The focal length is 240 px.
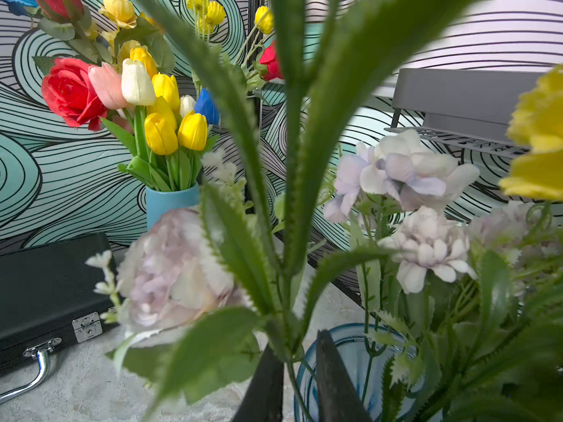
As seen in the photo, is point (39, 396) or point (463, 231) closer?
point (463, 231)

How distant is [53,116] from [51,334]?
353 millimetres

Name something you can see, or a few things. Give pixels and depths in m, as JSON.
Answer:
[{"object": "case", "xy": [24, 285], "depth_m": 0.371}]

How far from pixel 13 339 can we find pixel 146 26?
18.57 inches

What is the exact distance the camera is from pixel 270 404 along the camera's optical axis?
6.4 cm

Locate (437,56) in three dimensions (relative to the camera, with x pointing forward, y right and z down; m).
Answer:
(0.338, 0.234, -0.216)

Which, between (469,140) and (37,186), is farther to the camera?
(37,186)

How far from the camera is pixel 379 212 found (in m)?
0.145

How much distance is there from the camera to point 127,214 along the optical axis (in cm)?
59.2

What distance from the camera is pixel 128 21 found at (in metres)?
0.409

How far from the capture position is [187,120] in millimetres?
299

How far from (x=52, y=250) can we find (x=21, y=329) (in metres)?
0.162

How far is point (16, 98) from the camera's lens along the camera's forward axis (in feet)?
1.389

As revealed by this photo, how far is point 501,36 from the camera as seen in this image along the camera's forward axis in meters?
0.282

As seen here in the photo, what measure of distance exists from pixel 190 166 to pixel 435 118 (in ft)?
0.971

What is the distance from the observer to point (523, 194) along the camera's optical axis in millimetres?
66

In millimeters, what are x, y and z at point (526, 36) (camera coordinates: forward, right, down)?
(266, 296, -197)

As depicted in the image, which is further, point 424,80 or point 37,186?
point 37,186
